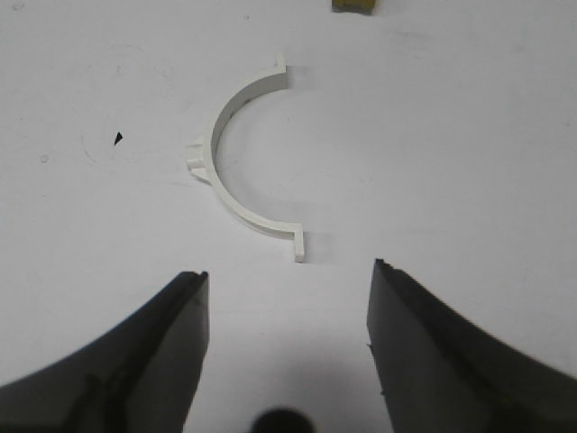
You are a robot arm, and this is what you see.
Between the spot at x=270, y=287 and the spot at x=23, y=23, the one closer to the camera is the spot at x=270, y=287.
The z-distance from the camera to the spot at x=107, y=126 is 31.8 centimeters.
From the viewpoint of this photo, the spot at x=247, y=170 is 30.7 centimeters away.
Measured from the camera, the spot at x=315, y=188 is 30.3 centimeters away.
The spot at x=510, y=244 lies at roughly 28.9 centimeters from the camera.
